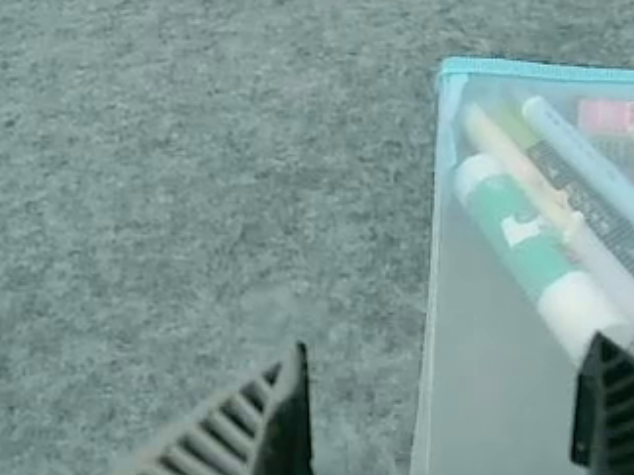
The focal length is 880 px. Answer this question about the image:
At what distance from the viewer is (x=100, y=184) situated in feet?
1.004

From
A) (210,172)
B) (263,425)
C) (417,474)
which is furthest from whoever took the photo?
(210,172)

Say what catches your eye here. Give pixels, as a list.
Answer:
- glue stick [539,266]

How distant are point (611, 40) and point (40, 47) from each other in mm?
221

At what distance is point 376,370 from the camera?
24.3 centimetres

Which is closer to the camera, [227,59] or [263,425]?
[263,425]

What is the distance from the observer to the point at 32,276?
28.4 centimetres

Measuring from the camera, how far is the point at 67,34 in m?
0.366

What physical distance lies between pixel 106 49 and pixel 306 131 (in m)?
0.098

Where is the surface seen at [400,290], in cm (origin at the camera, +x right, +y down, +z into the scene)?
(2.5, 1.6, 26.0)

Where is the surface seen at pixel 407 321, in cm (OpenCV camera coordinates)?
(2.6, 2.4, 25.2)

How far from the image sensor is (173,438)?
4.14 inches

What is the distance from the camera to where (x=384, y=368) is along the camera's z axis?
24.3cm

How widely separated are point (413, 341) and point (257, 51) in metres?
0.149

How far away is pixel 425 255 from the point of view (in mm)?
267

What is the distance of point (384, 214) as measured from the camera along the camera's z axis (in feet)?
0.920

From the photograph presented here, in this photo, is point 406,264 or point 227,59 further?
point 227,59

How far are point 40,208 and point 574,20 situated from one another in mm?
203
